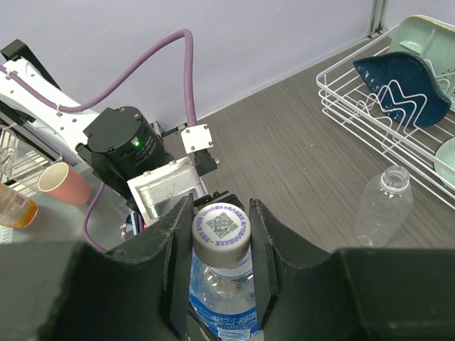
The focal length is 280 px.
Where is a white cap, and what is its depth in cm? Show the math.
Position in the image: (222, 227)
Endpoints: (221, 202), (221, 268)
Size in pixels = 268 - 202 = 66 px
Real size ≈ 3.1 cm
Distance from the camera = focal length · real size / size in pixels = 280 · 3.1 / 66 = 13.2 cm
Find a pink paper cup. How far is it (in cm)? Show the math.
Position in the image: (60, 181)
Endpoints: (58, 199), (73, 169)
Size in pixels = √((73 - 58)² + (199 - 169)²) = 34 px
Real size ≈ 7.9 cm
Distance from the camera = focal length · real size / size in pixels = 280 · 7.9 / 34 = 65.1 cm
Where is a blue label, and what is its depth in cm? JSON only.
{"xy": [236, 327], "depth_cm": 17.2}
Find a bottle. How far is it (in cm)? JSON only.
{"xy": [386, 205], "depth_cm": 36.4}
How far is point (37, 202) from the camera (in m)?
0.78
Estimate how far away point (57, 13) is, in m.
0.56
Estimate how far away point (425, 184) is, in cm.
52.1
